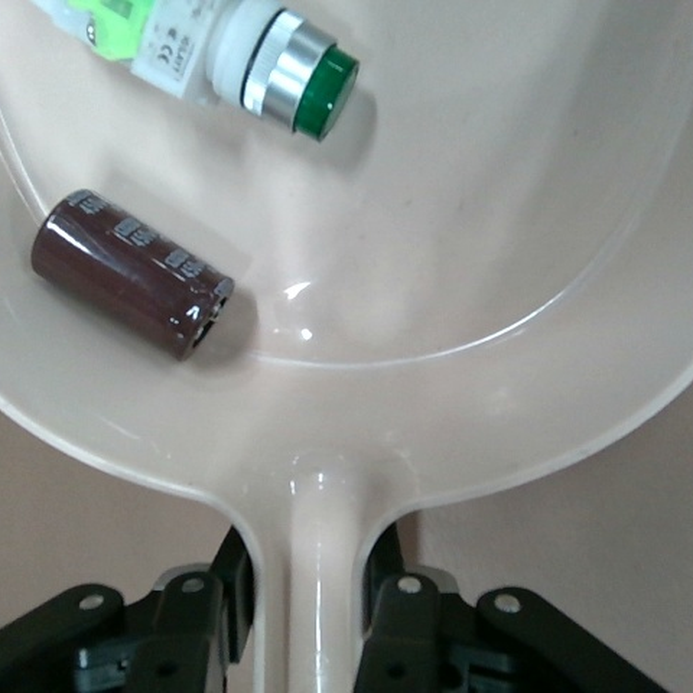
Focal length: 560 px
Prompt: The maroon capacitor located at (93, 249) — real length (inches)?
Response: 2.1 inches

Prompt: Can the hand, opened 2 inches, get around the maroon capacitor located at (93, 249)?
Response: Yep

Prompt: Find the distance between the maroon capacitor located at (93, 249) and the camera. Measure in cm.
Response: 16.1 centimetres

